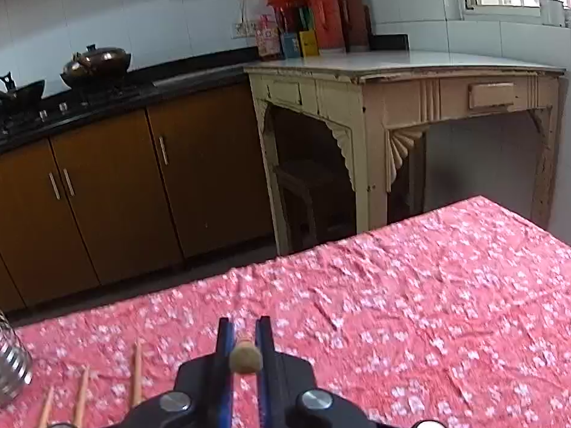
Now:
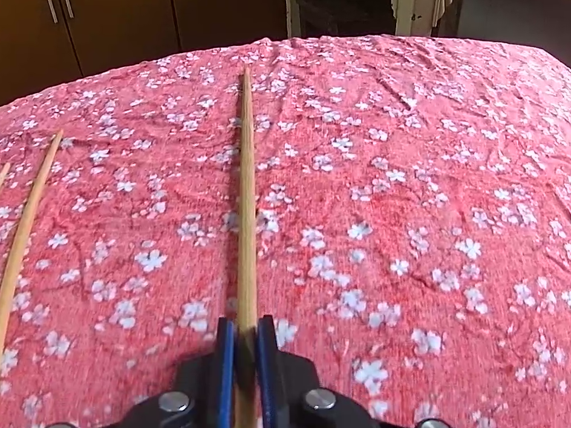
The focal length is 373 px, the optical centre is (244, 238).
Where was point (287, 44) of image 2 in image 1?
[248, 273]
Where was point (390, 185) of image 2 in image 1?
hidden
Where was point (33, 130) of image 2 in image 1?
[65, 358]
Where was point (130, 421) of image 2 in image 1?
on the gripper
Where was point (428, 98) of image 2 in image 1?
[354, 313]
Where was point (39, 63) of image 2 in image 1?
[45, 236]
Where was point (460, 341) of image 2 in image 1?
out of view
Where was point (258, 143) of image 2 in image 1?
hidden
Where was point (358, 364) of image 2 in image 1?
out of view
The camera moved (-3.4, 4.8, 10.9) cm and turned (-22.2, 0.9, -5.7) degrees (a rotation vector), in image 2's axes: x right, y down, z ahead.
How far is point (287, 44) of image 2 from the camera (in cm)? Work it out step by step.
Same point in image 1: (248, 273)
Lens distortion: too large to triangulate
Depth by eye: about 29.0 cm
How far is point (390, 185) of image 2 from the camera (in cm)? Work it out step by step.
Same point in image 1: hidden, so can't triangulate
Depth by eye: about 17.2 cm
